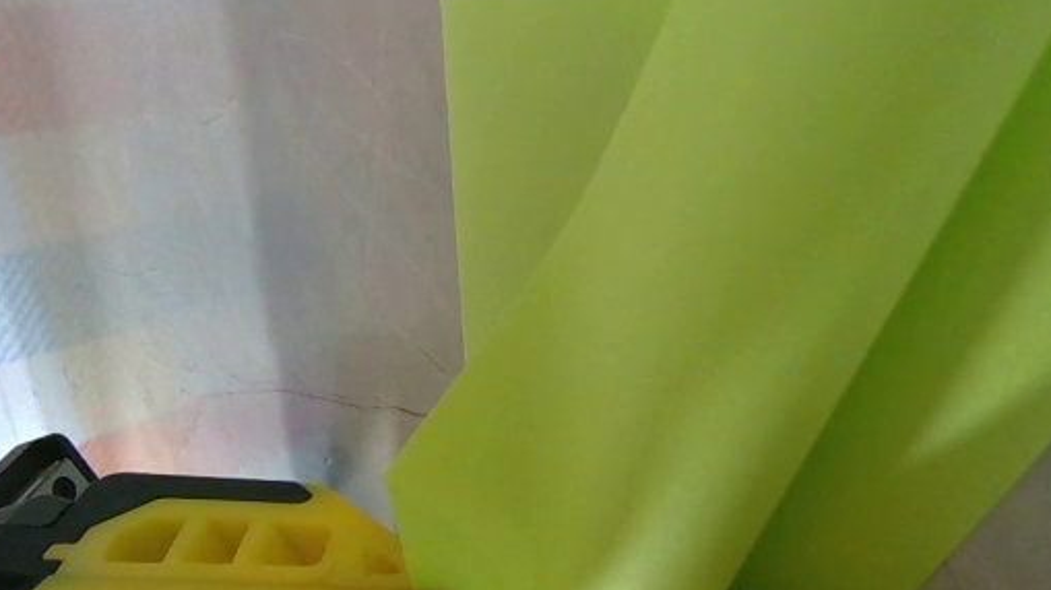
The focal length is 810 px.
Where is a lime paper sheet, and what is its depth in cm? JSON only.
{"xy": [864, 13], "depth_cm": 5.5}
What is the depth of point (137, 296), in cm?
21.5
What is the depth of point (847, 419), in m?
0.07
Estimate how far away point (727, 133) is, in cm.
6.4
